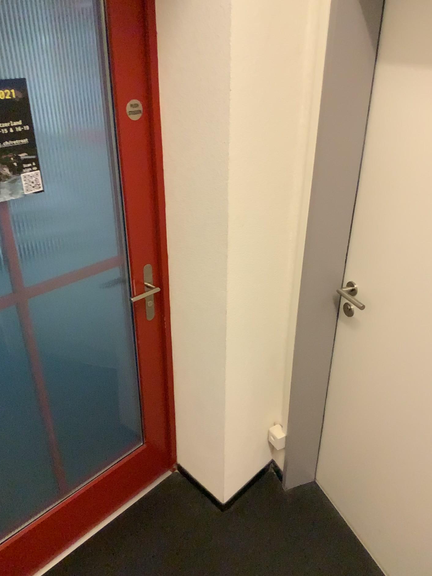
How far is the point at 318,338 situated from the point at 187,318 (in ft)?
1.63

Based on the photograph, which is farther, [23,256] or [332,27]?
[23,256]

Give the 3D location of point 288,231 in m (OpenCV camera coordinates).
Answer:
(0.25, -0.20, 1.70)

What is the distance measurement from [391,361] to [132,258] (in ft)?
3.08

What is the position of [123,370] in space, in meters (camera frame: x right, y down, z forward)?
(-0.36, 0.32, 1.87)

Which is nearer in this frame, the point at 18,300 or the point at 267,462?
the point at 18,300

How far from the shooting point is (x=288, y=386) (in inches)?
76.0

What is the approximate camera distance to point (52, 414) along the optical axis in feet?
5.52

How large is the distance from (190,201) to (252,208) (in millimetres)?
200

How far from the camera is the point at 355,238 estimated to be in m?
1.63

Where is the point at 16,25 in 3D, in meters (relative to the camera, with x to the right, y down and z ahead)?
(-0.63, -0.83, 1.53)

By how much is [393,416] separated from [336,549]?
69 centimetres

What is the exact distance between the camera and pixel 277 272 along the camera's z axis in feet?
5.68

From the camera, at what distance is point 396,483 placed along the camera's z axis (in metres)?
1.66

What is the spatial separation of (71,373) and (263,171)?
0.95 metres

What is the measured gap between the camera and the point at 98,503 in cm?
197

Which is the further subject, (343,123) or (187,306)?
(187,306)

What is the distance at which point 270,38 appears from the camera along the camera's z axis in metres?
1.31

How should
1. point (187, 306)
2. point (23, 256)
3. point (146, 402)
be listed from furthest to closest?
point (146, 402) → point (23, 256) → point (187, 306)

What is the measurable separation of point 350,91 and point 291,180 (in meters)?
0.33

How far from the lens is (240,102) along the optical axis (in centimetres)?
133

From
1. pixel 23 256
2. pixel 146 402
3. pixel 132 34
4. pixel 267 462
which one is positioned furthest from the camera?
pixel 267 462

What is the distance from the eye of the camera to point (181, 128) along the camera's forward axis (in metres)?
1.47
